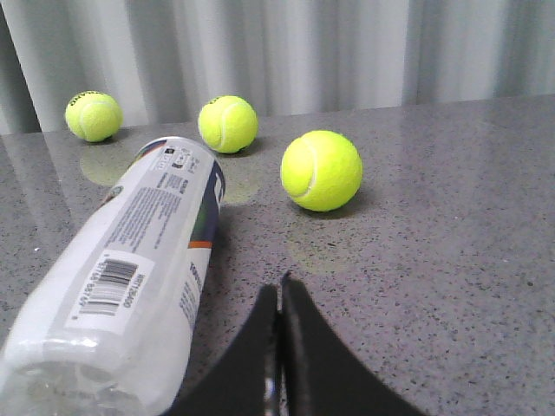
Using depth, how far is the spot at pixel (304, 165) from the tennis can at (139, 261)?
approx. 0.168 metres

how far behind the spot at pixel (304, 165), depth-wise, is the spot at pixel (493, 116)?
approx. 0.237 metres

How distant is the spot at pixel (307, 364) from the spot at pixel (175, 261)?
approx. 0.136 metres

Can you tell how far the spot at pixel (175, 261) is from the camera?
approx. 0.200 metres

